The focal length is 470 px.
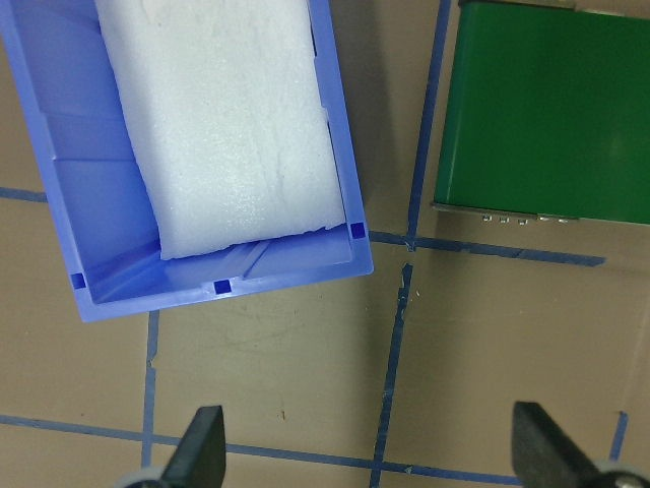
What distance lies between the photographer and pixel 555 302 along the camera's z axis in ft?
1.490

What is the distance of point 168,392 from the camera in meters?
0.480

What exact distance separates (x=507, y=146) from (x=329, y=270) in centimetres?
17.0

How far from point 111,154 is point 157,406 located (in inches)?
10.30

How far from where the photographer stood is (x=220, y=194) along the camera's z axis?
0.408 meters

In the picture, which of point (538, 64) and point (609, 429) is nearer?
point (538, 64)

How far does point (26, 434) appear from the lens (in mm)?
493

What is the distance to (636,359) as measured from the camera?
18.25 inches

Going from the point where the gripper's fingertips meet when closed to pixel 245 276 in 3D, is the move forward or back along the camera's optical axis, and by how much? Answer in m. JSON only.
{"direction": "forward", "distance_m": 0.161}

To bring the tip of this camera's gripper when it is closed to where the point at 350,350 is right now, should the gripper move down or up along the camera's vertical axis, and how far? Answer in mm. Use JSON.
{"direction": "down", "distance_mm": 46}

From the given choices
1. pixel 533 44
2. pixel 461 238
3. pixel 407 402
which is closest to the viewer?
pixel 533 44

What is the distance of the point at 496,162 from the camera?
0.361m

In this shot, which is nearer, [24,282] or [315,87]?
[315,87]

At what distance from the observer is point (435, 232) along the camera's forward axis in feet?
1.455

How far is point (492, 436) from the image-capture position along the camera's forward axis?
48.2 cm

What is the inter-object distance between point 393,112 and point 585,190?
6.73 inches

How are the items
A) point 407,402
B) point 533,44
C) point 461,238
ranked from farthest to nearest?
1. point 407,402
2. point 461,238
3. point 533,44

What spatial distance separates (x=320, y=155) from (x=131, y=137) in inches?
6.29

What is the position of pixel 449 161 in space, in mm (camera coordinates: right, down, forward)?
(94, -66, 365)

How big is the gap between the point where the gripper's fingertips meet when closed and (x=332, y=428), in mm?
348

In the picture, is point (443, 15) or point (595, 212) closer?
point (595, 212)

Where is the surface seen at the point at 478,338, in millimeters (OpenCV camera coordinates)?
(148, 90, 462)

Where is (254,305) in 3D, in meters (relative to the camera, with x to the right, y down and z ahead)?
(-0.072, 0.058, 0.461)

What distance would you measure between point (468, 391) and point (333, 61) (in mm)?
347

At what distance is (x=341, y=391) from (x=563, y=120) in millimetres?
316

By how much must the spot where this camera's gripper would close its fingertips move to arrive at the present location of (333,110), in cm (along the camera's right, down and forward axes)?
(-0.9, -14.2, 13.2)

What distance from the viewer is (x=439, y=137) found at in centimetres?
42.6
